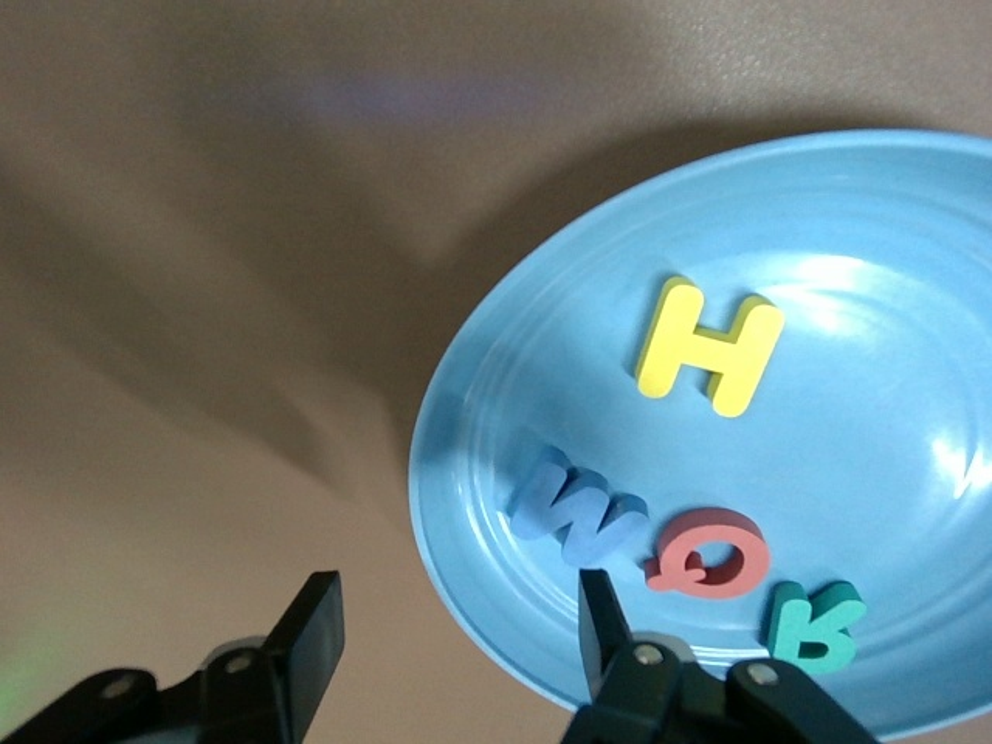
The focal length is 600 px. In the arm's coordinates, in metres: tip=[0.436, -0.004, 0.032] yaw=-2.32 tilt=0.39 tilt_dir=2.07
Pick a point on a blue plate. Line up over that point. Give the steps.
Blue plate: pixel (870, 233)
Where the gripper would land: (472, 537)
Error right in the picture ≈ 0.094 m
Error up in the picture ≈ 0.094 m
Picture right, in the arm's axes = (cos(yaw), sin(yaw)) = (cos(-2.32), sin(-2.32)) = (-0.681, -0.732)
Picture up, in the arm's axes = (-sin(yaw), cos(yaw)) = (0.732, -0.681)
Move = error right · picture right + error up · picture up = 0.094 · (-0.681, -0.732) + 0.094 · (0.732, -0.681) = (0.005, -0.133) m
Target = tip + move = (0.436, -0.004) + (0.005, -0.133) = (0.441, -0.137) m
Distance to move = √(0.005² + (-0.133)²) = 0.133 m
Already lined up (within 0.02 m)? 0.133 ≥ 0.02, so no
